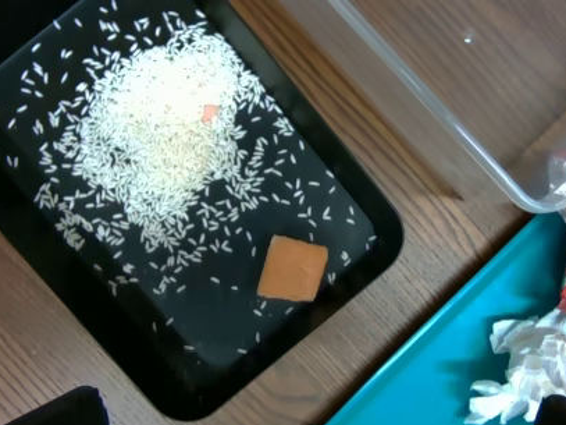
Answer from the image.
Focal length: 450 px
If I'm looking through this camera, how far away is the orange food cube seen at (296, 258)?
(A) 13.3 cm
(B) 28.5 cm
B

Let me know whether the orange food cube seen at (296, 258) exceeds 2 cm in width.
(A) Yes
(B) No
A

